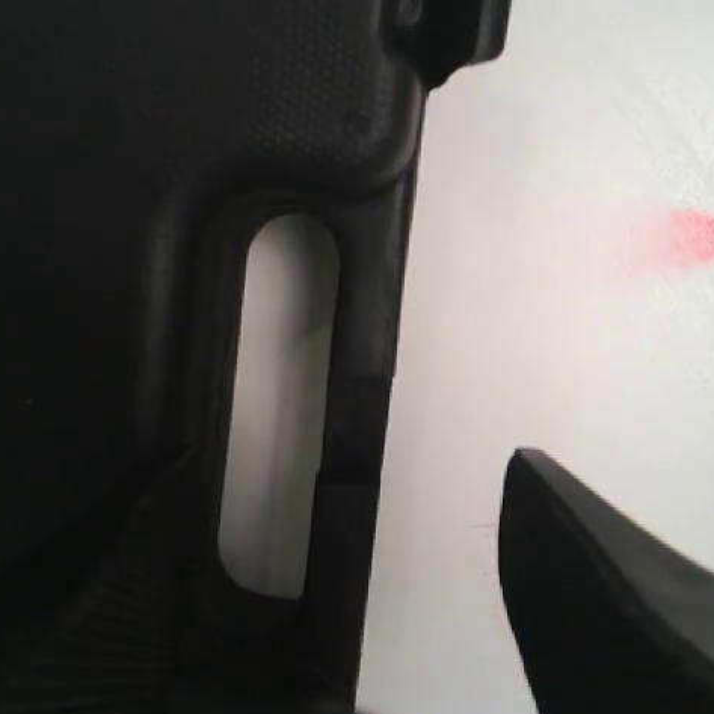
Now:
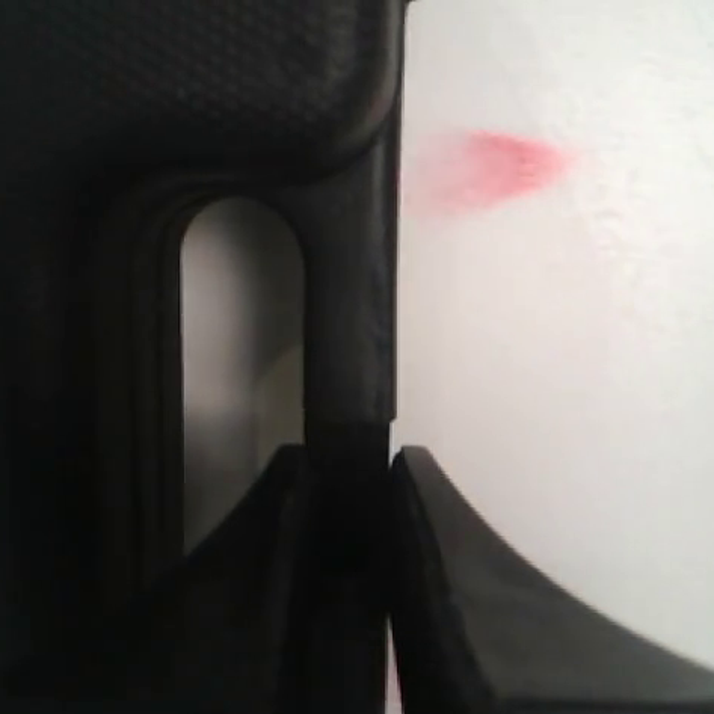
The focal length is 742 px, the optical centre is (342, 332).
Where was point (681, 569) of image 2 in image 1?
out of view
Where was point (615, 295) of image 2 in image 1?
out of view
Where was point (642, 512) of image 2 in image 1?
out of view
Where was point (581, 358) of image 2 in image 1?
out of view
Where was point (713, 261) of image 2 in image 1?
out of view
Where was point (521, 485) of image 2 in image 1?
[708, 499]
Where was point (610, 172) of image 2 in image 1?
out of view
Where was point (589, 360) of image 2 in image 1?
out of view
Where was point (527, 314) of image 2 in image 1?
out of view
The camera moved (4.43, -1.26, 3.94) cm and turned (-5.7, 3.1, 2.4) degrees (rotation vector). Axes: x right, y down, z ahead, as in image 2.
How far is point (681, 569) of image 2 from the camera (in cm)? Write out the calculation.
In image 1: out of view, so can't triangulate
Depth ≈ 15.7 cm
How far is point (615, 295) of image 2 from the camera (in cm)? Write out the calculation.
In image 1: out of view, so can't triangulate
Depth ≈ 14.7 cm
